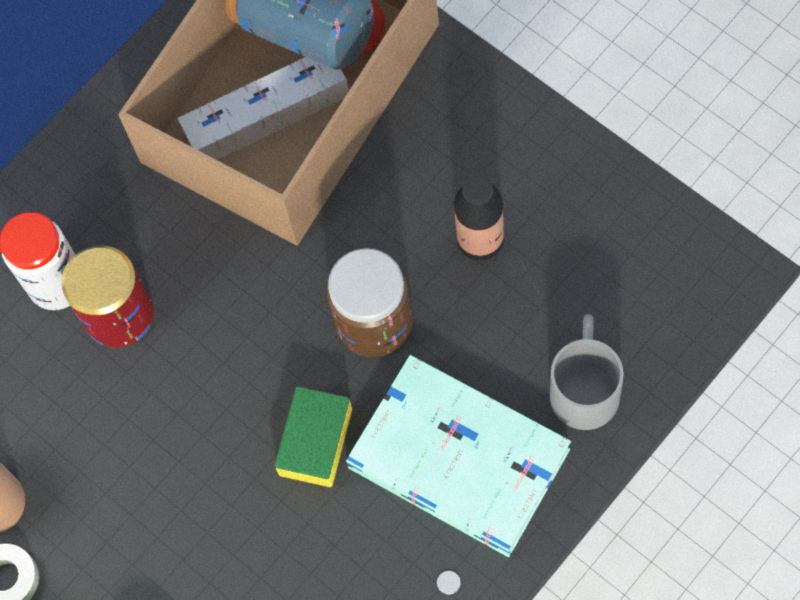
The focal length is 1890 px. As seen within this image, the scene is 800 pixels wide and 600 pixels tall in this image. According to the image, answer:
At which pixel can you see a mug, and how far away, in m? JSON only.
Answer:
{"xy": [586, 381], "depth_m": 1.924}

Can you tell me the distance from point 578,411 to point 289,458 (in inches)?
11.46

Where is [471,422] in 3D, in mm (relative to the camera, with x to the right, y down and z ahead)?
(72, 123, 1889)

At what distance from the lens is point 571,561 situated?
8.440 feet

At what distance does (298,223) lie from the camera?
1965 millimetres

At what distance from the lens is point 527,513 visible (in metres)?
1.85

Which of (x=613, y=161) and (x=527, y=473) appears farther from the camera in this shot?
(x=613, y=161)

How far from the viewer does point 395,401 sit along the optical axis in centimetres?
190.2

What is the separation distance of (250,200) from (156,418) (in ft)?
0.80

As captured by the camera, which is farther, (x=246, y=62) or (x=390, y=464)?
(x=246, y=62)

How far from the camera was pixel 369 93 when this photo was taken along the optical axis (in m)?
1.97

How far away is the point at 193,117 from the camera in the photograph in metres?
2.01

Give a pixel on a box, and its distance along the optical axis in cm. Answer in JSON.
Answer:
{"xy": [263, 107], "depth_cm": 200.6}

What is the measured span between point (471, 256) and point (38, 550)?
536 mm

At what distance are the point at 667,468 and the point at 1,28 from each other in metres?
1.07

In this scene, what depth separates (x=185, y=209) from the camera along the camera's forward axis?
79.59 inches

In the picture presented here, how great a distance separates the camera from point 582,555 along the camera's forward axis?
2574 millimetres

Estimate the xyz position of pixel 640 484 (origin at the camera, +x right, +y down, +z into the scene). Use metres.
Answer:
(0.332, 0.255, 2.604)

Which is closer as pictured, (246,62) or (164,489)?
(164,489)
